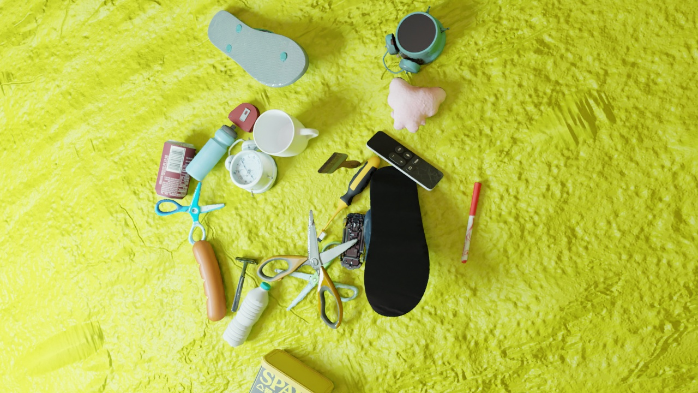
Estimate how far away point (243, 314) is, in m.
0.946
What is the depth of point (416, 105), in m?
0.856
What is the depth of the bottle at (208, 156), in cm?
99.2
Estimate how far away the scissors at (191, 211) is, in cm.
100.0
